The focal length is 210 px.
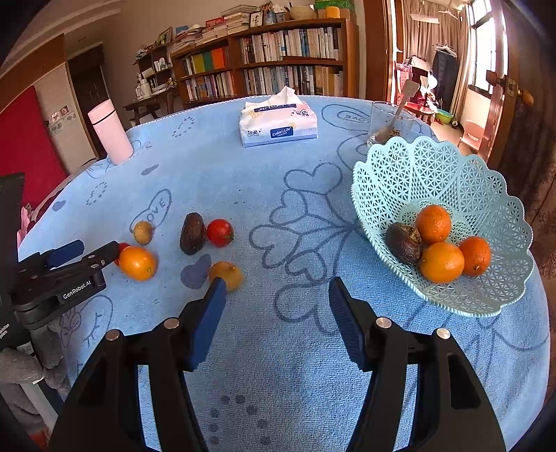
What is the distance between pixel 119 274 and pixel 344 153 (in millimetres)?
340

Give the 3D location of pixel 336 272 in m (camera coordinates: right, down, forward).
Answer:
(0.052, 0.038, 0.174)

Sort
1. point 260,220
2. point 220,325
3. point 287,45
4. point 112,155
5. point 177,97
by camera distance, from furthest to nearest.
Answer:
point 177,97 → point 287,45 → point 112,155 → point 260,220 → point 220,325

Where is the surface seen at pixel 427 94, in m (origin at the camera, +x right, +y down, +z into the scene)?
(2.119, -1.848, 1.950)

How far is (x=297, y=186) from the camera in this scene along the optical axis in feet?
0.82

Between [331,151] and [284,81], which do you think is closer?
[331,151]

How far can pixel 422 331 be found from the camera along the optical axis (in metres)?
0.13

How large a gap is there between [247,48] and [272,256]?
1563mm

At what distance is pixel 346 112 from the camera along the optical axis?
0.39 m

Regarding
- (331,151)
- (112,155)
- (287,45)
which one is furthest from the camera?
(287,45)

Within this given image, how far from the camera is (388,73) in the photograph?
89.3 cm

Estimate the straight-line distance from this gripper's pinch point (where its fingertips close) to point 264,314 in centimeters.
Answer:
4.4

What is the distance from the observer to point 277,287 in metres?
0.17

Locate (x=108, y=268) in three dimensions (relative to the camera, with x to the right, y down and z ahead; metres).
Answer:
(-0.202, 0.050, 0.198)

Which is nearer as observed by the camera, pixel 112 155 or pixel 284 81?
pixel 112 155

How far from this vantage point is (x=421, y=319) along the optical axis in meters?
0.13

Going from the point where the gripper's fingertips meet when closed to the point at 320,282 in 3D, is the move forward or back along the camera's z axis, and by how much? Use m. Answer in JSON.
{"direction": "forward", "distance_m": 0.042}

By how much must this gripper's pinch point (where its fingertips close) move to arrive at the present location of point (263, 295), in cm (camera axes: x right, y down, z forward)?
(-1.1, 1.9, 4.1)

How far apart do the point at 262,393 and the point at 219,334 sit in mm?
58

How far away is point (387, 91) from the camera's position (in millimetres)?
990

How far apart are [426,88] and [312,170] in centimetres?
304.5

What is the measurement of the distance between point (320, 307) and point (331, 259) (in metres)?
0.04

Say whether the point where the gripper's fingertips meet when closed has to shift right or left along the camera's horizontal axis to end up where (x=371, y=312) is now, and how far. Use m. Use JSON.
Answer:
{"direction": "right", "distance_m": 0.041}

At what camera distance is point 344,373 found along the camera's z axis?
12.0 centimetres

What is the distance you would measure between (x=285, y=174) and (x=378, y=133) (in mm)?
163

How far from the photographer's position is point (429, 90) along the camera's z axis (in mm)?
1805

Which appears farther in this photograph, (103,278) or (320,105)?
(320,105)
